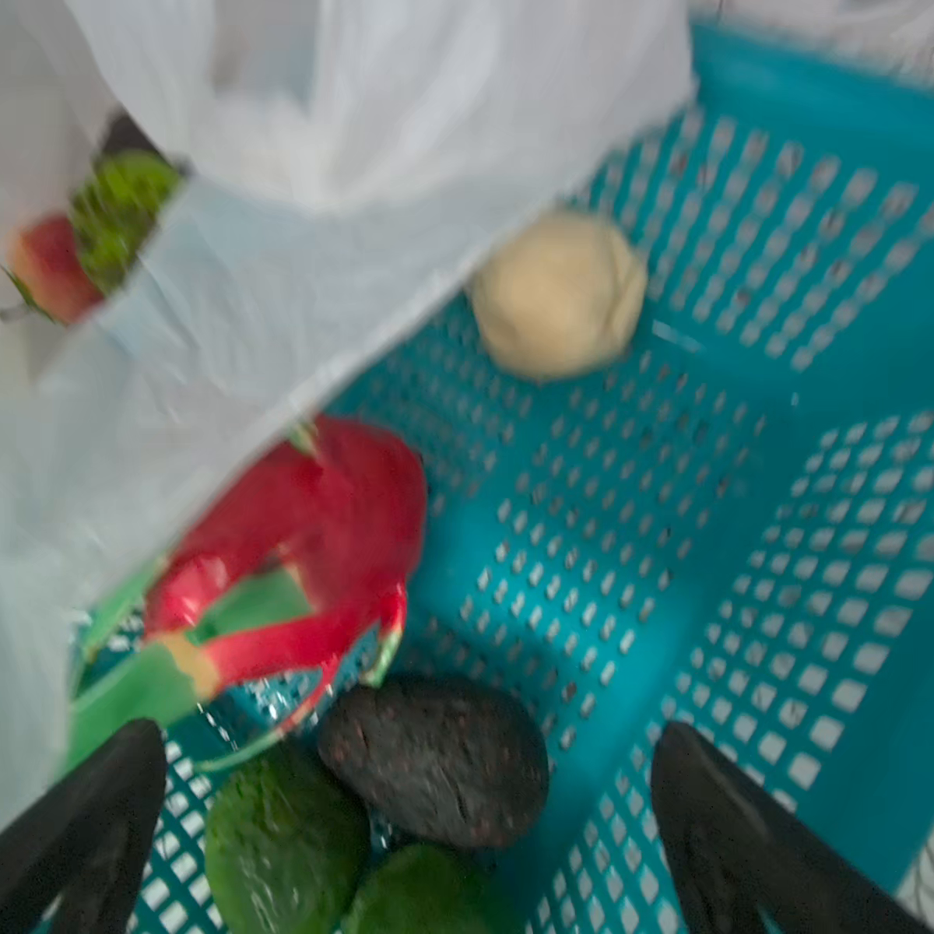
Input: distance from fingertips to the red dragon fruit at <314, 534>?
[A] 4 cm
[B] 20 cm
[C] 9 cm
[D] 2 cm
Output: C
Input: How much does the wrist need to advance for the fingertips to be even with the beige ball at <557, 294>?
[A] 14 cm
[B] 10 cm
Output: A
Input: What's the left-right and up-down distance between where the gripper is pointing and the dark avocado at <437, 760>?
[A] right by 1 cm, then up by 8 cm
[B] right by 1 cm, then down by 8 cm
Output: B
Input: Vertically, in the tool's frame, how far is it from the tool tip's line to the beige ball at <557, 294>?
[A] up by 5 cm
[B] down by 5 cm
Output: A
Input: how far is the beige ball at <557, 294> off the gripper centerline, left or right?
[A] right by 6 cm
[B] left by 6 cm
Output: A
Input: How far away does the dark avocado at <437, 760> sit from the point where this was shot?
[A] 9 cm
[B] 36 cm
[C] 18 cm
[D] 70 cm
Output: C
